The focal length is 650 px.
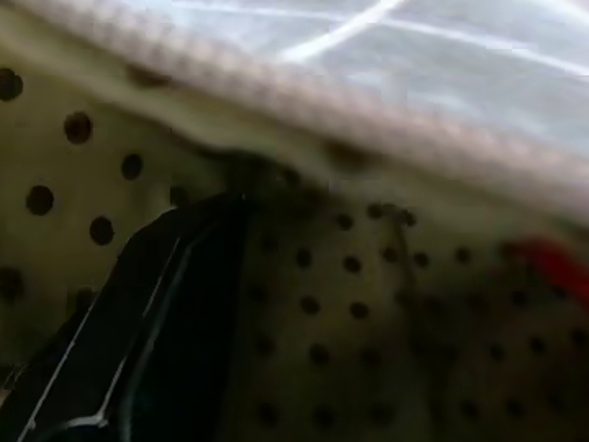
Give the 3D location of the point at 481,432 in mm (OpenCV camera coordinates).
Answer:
(28, 31, 95)

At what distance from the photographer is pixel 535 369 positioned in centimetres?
9.8

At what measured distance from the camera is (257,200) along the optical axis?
0.319 feet

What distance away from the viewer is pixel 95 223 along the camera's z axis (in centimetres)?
8.8

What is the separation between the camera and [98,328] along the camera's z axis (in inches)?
2.66

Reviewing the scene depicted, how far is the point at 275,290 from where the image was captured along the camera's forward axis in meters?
0.097

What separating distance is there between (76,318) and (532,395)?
65 millimetres

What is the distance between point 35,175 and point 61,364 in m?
0.029

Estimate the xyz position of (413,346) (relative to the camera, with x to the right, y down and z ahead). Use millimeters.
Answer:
(18, 19, 99)

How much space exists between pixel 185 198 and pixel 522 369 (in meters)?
0.056

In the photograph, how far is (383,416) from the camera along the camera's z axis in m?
0.095

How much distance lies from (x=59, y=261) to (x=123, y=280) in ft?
0.058

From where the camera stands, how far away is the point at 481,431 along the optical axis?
3.76 inches

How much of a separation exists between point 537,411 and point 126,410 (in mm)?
62

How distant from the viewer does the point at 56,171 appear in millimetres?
86

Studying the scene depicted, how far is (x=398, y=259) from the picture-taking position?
0.332 feet

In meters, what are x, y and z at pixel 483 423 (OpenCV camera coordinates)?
(0.028, 0.030, 0.096)
